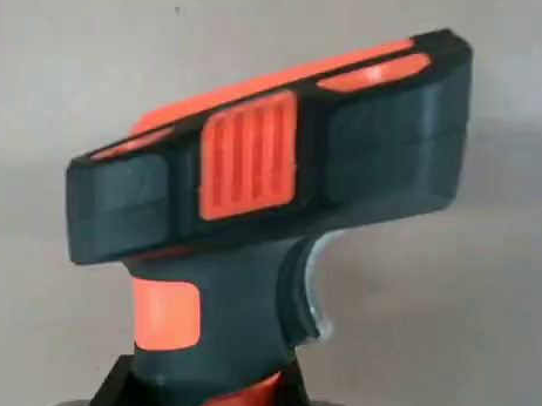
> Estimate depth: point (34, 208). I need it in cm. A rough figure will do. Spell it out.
eighteen centimetres
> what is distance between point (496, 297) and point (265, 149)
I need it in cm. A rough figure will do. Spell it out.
thirteen centimetres
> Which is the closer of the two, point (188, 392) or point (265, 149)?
point (265, 149)
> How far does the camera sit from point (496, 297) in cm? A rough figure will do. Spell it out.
eighteen centimetres
